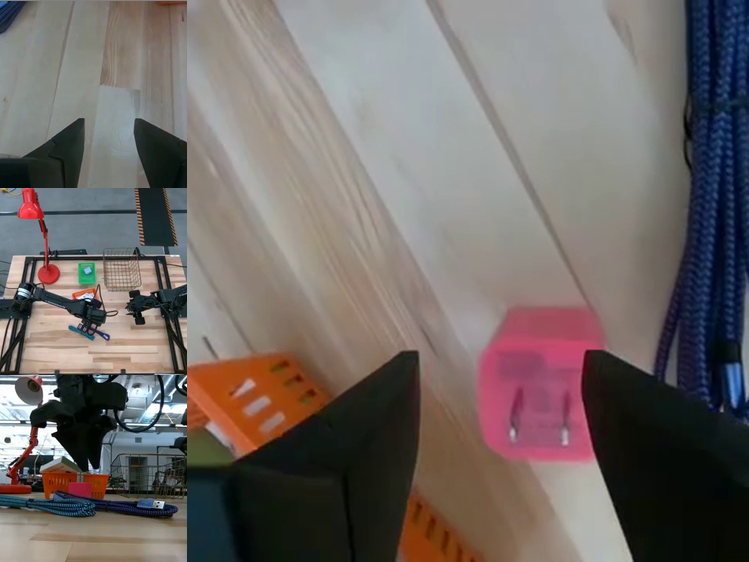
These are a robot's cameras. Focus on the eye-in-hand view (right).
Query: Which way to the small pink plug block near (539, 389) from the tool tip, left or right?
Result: Right.
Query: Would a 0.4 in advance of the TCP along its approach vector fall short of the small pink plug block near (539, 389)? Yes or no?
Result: Yes.
